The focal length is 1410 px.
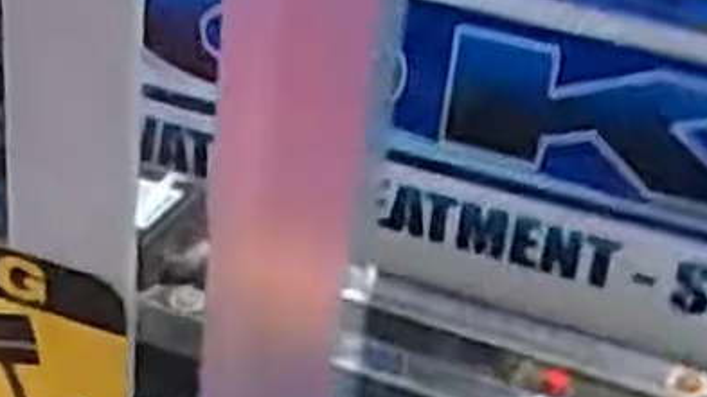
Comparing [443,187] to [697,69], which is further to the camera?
[443,187]

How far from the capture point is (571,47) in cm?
69.5

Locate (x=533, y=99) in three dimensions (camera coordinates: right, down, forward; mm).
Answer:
(90, -50, 718)

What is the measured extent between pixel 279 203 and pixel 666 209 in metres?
0.207

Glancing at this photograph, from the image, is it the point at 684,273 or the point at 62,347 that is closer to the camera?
the point at 62,347

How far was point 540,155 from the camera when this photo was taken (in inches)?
28.71

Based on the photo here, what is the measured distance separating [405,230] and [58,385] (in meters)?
0.294

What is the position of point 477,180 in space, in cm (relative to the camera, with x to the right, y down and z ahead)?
(6.4, -1.0, 74.6)

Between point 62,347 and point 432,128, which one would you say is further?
point 432,128

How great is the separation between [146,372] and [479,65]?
0.232m

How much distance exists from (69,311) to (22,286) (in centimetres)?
1.9

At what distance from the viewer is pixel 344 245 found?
0.802 metres

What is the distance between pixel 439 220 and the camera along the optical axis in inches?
30.39

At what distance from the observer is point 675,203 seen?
717 mm

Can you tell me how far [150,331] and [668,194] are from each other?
0.884ft

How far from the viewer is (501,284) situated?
776 mm

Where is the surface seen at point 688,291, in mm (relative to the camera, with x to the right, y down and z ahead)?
(169, 47, 735)

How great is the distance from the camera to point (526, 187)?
0.743m

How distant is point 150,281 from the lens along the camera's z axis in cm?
71.4

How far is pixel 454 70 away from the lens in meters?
0.724

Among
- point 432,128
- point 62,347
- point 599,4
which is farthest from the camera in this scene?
point 432,128

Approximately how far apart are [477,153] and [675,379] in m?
0.149

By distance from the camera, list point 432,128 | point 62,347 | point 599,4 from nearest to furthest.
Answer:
point 62,347 → point 599,4 → point 432,128
